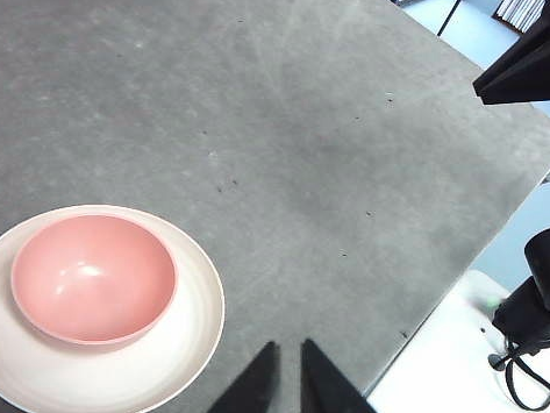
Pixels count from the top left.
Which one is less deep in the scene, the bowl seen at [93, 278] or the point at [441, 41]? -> The bowl seen at [93, 278]
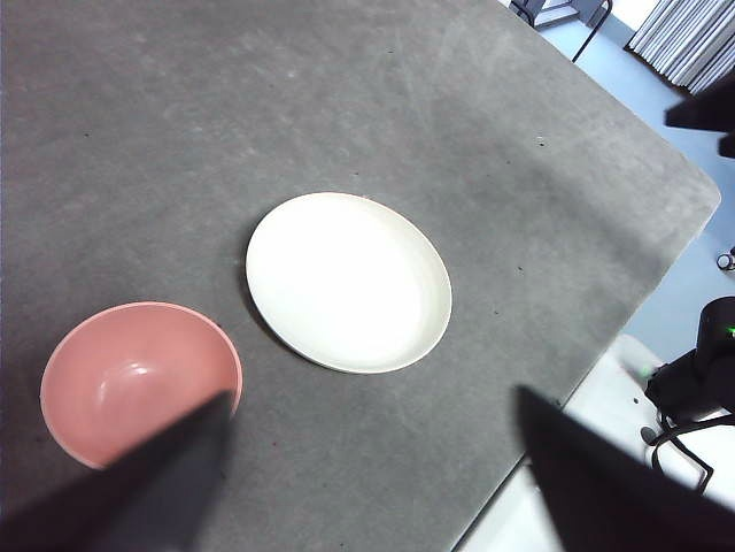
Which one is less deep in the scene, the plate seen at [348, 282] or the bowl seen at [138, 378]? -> The bowl
